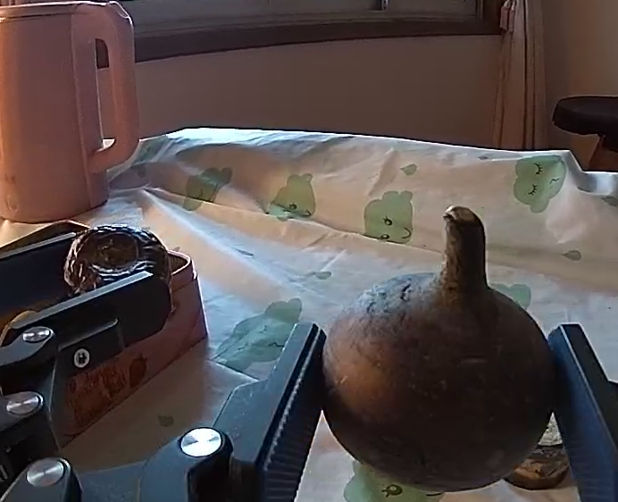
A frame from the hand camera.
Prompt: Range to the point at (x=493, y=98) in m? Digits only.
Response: 2.28

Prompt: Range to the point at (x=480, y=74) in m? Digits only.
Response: 2.17

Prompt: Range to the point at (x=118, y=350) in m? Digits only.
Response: 0.14

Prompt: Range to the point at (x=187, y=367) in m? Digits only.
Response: 0.30

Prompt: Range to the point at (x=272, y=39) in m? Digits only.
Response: 1.50

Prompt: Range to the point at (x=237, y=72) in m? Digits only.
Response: 1.46

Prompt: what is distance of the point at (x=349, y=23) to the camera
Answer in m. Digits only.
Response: 1.65

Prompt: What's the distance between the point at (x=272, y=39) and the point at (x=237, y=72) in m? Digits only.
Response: 0.15

